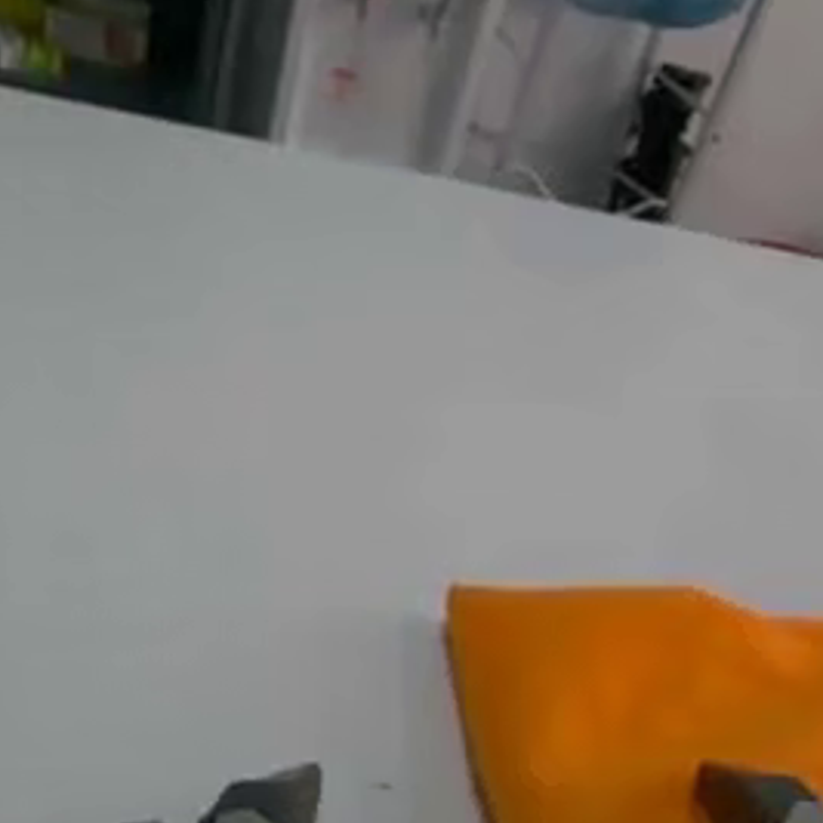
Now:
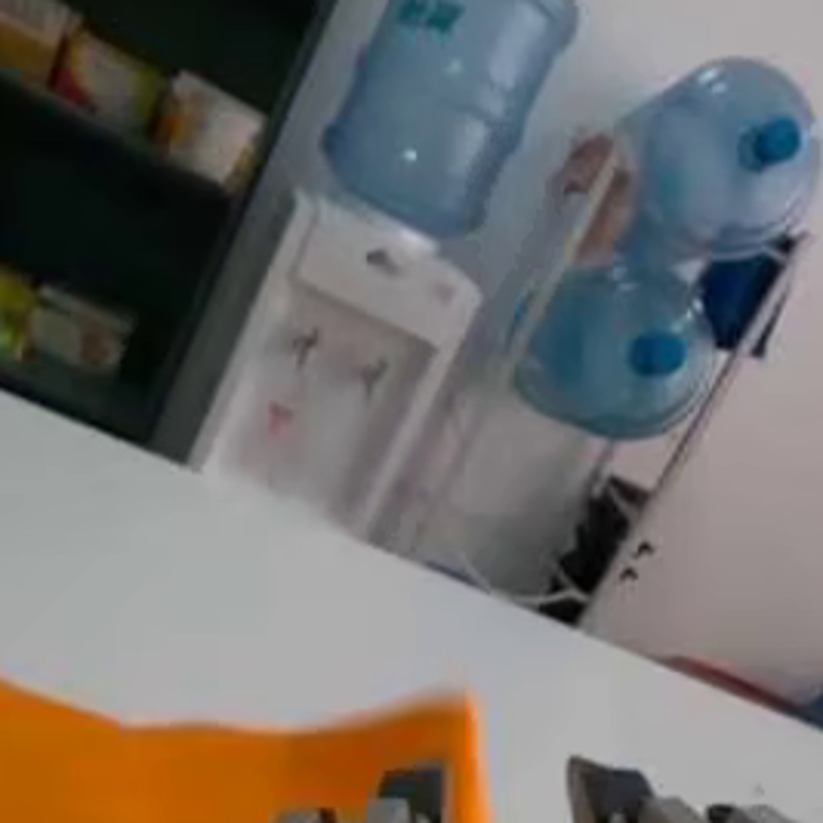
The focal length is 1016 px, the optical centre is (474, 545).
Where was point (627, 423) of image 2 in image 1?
[700, 8]
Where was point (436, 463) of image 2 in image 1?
[482, 90]
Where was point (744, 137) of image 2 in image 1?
out of view
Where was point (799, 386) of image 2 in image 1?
out of view
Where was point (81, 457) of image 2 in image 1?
[461, 209]
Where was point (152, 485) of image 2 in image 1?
[521, 220]
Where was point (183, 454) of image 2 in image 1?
[254, 141]
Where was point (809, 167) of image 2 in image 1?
out of view
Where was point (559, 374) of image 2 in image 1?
out of view
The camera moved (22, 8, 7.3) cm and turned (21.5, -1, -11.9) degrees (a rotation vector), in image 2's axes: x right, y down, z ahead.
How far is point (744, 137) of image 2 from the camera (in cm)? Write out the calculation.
Same point in image 1: out of view, so can't triangulate
Depth by eye ≈ 139.0 cm
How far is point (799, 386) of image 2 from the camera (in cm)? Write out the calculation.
Same point in image 1: out of view, so can't triangulate
Depth by eye ≈ 204.5 cm
